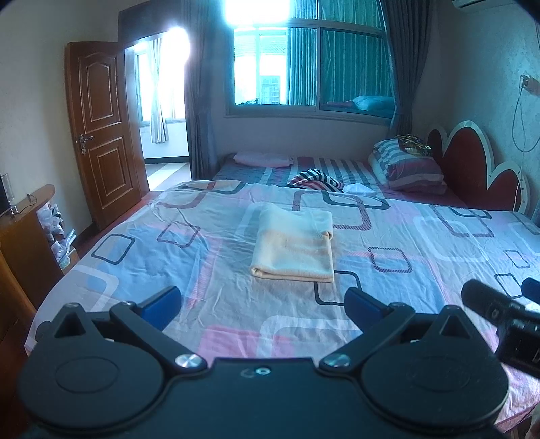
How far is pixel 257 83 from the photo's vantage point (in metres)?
2.299

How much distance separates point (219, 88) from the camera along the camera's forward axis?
2159 mm

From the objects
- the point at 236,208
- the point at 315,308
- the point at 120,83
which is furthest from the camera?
the point at 120,83

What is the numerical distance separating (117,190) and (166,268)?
7.856 ft

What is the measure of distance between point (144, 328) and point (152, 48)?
4.730 meters

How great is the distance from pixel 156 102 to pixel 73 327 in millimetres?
4540

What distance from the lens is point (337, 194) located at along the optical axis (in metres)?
0.943

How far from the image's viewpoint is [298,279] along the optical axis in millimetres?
536

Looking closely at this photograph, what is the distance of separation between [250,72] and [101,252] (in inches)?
92.87

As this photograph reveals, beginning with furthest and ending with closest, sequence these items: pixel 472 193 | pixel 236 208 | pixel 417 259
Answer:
pixel 472 193 > pixel 236 208 > pixel 417 259

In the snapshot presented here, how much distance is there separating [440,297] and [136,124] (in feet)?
10.392

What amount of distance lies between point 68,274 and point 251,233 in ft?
1.704

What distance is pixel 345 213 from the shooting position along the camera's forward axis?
816 mm

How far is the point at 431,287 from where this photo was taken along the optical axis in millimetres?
498

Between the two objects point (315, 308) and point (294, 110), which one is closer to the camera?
point (315, 308)

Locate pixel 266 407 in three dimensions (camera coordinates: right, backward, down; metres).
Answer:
(0.001, -0.045, 0.039)

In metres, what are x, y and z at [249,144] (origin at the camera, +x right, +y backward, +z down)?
(-0.144, -2.372, -0.830)

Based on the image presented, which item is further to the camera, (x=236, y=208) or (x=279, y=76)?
(x=279, y=76)

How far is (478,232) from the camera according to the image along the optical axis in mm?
698

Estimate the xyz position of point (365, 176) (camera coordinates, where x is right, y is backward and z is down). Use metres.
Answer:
(0.826, -1.908, -0.429)

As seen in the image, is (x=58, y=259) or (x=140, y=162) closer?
(x=58, y=259)

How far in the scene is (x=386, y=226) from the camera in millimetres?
739

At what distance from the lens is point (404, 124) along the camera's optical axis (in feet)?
6.586
